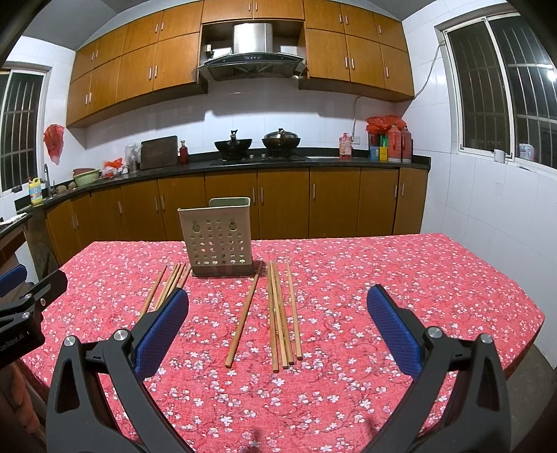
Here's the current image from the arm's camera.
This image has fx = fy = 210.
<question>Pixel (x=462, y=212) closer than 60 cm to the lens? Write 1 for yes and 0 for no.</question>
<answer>0</answer>
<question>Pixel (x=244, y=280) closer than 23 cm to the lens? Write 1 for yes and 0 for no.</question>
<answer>0</answer>
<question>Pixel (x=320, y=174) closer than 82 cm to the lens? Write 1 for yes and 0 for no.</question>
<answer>0</answer>
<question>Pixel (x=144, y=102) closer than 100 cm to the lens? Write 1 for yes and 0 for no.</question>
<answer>0</answer>
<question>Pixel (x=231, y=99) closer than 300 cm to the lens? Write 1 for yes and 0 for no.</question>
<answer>1</answer>
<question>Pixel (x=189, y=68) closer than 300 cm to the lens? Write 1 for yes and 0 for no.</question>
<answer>1</answer>
